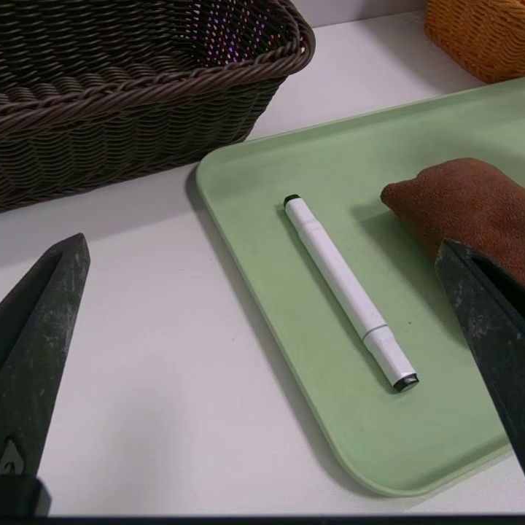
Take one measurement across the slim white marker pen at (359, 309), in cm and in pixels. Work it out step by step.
Physical span ≈ 14.9 cm
Opposite edges: (286, 199), (411, 387)
Span in pixels = √((411 - 286)² + (387 - 199)²) = 226 px
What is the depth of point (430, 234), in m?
0.299
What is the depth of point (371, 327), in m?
0.276
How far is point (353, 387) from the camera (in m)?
0.269
